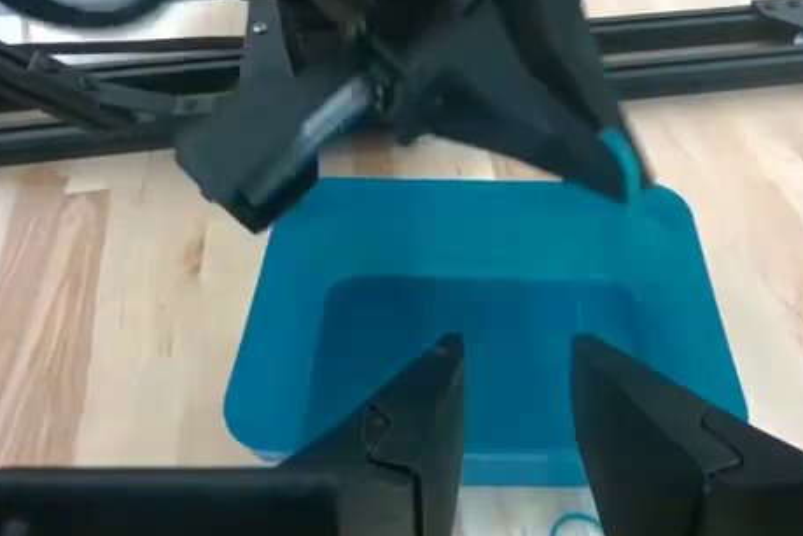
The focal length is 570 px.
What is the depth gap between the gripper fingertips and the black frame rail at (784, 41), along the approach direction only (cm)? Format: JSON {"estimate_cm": 36.5}
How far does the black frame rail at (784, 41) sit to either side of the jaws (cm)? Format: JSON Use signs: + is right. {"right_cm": 23.1}
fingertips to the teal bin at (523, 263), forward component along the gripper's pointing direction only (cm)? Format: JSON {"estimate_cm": 18.2}
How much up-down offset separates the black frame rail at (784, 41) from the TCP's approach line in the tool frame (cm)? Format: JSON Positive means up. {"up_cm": 5.8}
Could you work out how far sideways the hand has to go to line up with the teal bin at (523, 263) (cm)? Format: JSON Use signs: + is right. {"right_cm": 1.9}
